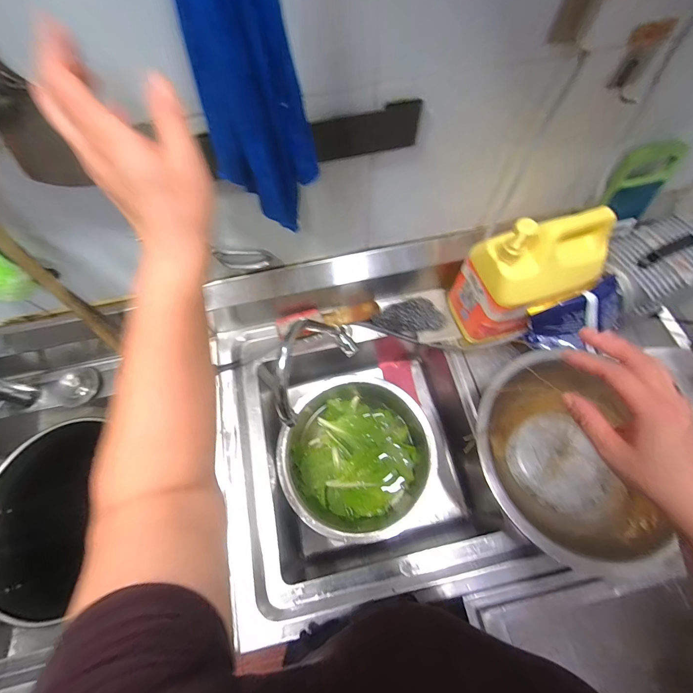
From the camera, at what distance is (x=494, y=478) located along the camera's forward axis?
516mm

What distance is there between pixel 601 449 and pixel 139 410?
1.241ft

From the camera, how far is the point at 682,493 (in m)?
0.248

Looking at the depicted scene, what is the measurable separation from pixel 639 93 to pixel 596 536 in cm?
65.7

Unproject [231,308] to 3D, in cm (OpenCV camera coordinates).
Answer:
(-25.3, -8.4, 73.2)

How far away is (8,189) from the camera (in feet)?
1.264

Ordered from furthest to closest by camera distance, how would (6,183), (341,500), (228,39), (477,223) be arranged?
(341,500), (477,223), (6,183), (228,39)

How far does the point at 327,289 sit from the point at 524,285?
15.11 inches

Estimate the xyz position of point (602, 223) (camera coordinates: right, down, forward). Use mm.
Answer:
(395, -189, 512)

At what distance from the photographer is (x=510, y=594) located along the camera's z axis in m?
0.521

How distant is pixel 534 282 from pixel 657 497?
34.7cm

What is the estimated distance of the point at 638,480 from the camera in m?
0.263

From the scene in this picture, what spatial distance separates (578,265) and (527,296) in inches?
4.93

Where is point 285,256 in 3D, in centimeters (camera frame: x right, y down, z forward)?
(-11.2, -16.4, 60.5)

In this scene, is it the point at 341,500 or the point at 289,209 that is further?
the point at 341,500

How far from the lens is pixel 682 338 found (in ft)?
2.255

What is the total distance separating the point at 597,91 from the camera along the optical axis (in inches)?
17.89

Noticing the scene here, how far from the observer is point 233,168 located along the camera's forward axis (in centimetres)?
36.7

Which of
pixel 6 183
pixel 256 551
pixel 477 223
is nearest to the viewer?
pixel 6 183

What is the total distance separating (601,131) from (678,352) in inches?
17.35

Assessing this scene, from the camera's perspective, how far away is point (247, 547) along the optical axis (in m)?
0.572

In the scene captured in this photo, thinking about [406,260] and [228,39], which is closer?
[228,39]

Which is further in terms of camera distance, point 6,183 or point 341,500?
point 341,500
